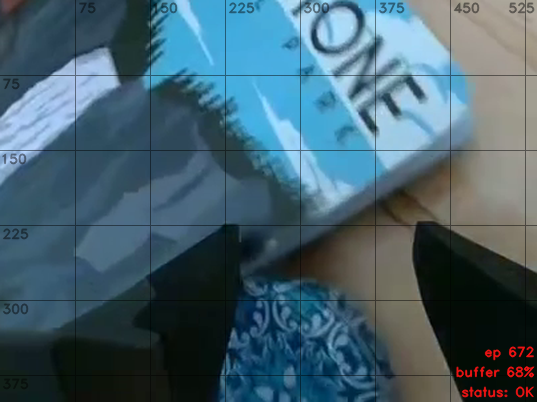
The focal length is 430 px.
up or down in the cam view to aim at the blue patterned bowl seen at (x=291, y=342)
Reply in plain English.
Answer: In the camera picture, the vertical way to aim at the blue patterned bowl seen at (x=291, y=342) is down.
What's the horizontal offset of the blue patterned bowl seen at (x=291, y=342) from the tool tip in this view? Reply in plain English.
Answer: Lining my fingers up with the blue patterned bowl seen at (x=291, y=342) takes a sideways move of 9 millimetres to the left.
